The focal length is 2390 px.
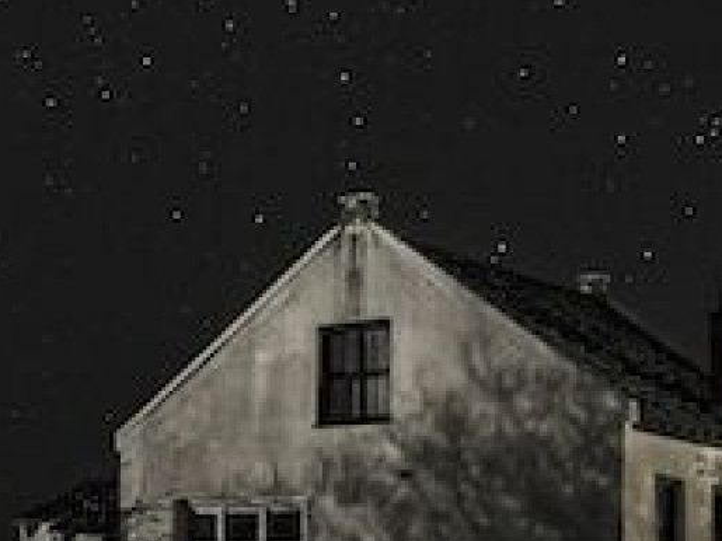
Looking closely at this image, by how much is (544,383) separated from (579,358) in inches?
19.0

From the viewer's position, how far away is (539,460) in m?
27.6

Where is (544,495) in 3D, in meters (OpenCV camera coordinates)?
(2.05, 2.54, 27.50)

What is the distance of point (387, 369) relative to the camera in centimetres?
2857

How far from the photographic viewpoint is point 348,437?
28617mm

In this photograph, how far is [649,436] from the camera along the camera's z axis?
27.7 meters

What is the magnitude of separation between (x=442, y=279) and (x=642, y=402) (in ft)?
8.84

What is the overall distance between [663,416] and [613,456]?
3.81 ft

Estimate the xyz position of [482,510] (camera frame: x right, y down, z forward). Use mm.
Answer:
(1387, 2763, 27860)

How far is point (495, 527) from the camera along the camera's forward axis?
27.8 m

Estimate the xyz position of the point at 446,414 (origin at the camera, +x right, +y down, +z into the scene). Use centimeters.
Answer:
(98, 167, 2813)

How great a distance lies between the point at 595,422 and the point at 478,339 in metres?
1.73

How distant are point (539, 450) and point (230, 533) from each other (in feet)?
14.0

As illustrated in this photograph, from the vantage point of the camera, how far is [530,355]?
27.7 meters

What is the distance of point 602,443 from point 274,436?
4241mm

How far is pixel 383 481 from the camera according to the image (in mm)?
28331

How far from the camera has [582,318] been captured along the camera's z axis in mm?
32046

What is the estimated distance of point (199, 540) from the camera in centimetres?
2973
